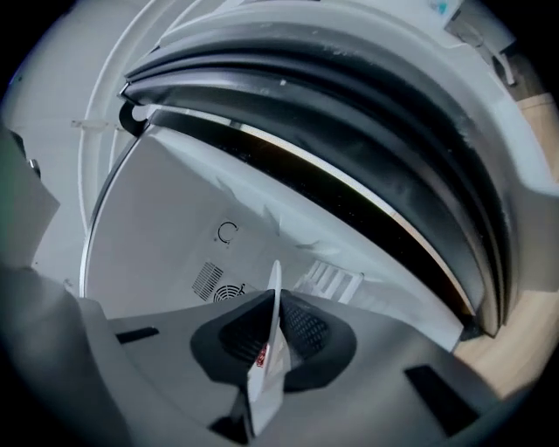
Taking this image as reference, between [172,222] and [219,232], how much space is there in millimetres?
110

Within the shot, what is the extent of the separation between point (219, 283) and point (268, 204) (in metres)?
0.257

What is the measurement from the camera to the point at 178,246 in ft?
0.688

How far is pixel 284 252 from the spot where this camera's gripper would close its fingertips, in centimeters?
15.5

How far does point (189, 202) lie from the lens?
0.181 metres

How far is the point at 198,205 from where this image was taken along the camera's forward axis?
0.204 m

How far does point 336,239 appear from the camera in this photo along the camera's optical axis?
2.62 inches

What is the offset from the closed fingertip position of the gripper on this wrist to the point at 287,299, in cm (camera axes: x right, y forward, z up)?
(1.4, -1.4, -0.3)

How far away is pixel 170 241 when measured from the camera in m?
0.185

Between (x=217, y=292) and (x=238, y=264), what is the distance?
82mm

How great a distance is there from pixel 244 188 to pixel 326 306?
92 mm

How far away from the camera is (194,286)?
259 mm

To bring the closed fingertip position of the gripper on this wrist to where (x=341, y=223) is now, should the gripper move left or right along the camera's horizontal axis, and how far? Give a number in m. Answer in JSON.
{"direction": "right", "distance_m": 0.040}

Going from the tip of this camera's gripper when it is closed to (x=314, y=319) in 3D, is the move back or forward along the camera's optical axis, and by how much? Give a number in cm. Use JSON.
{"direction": "back", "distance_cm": 4.1}

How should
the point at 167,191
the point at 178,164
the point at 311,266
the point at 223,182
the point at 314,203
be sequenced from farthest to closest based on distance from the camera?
the point at 311,266 → the point at 167,191 → the point at 178,164 → the point at 223,182 → the point at 314,203

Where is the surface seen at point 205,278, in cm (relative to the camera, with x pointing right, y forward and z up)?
(-16.2, 26.2, -11.8)

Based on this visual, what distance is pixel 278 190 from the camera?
0.223 ft

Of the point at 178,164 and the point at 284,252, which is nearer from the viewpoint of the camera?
the point at 178,164

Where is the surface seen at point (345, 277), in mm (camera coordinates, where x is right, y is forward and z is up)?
(61, 109, -47)

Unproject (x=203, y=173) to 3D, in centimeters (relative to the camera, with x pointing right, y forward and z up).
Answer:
(-6.2, 9.6, 4.4)

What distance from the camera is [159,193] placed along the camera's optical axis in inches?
5.02

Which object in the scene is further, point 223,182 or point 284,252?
point 284,252

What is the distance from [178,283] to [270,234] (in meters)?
0.250

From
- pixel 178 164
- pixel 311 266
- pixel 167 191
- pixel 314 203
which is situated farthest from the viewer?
pixel 311 266

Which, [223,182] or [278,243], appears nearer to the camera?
[223,182]

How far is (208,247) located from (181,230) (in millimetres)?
83

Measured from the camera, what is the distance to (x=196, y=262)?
10.48 inches
